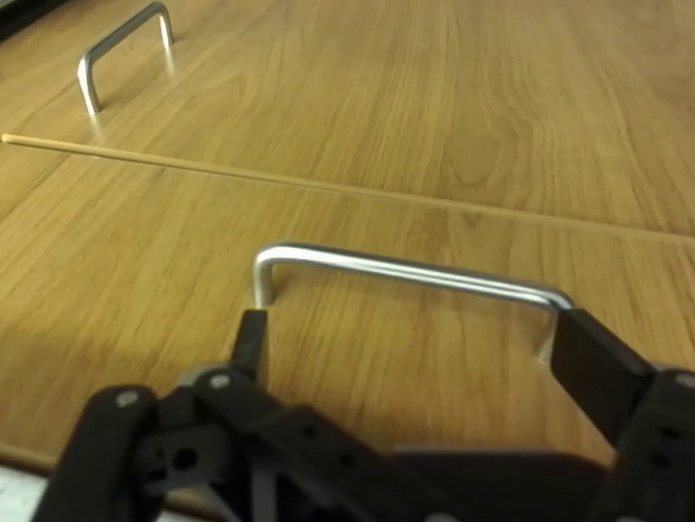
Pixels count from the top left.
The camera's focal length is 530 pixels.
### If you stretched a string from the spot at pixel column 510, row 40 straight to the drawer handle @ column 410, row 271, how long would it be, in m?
0.303 m

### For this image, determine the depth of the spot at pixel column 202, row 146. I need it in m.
0.280 m

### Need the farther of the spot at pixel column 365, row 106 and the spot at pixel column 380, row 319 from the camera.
the spot at pixel column 365, row 106

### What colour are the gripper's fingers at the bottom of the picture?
Black

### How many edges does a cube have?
Twelve edges

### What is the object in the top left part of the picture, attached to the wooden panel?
It is a metal handle.

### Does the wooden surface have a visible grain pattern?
Yes, it does.

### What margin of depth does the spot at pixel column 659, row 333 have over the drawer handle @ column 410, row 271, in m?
0.029 m

